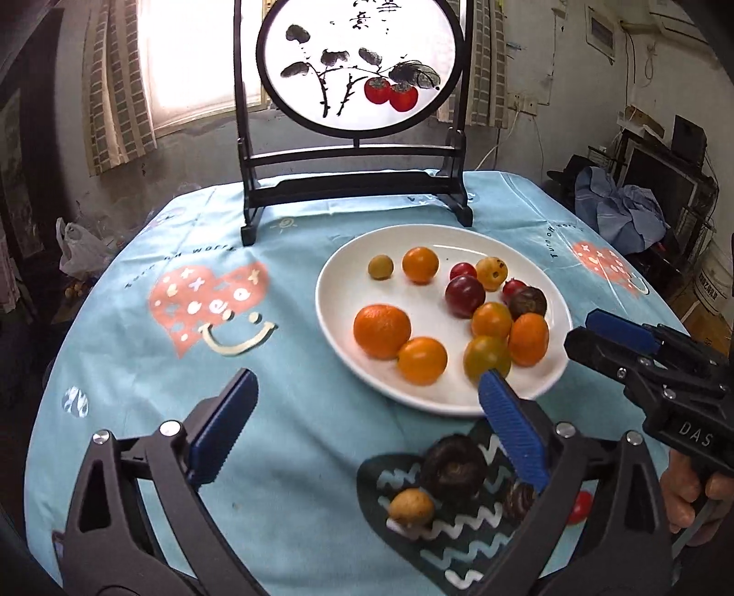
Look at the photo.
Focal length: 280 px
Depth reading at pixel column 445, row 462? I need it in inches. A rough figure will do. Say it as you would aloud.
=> six inches
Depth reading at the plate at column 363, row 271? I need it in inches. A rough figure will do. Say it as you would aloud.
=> twelve inches
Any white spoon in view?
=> nope
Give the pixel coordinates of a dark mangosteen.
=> column 454, row 466
